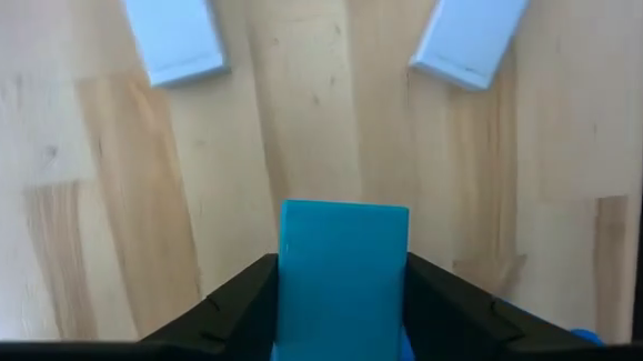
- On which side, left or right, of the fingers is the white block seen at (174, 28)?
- left
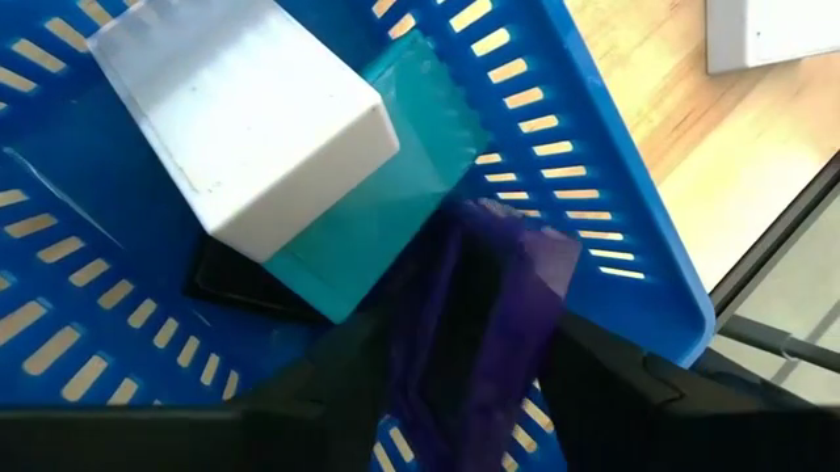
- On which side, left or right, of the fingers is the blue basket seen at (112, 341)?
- left
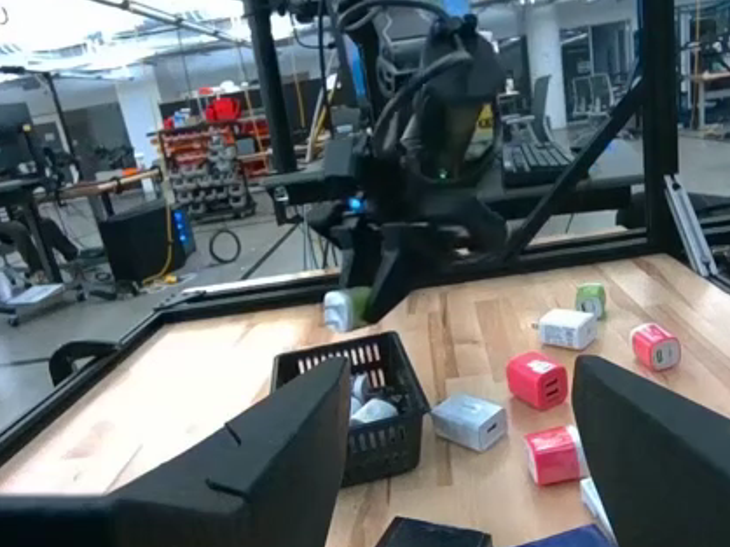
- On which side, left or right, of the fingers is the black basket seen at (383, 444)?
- left
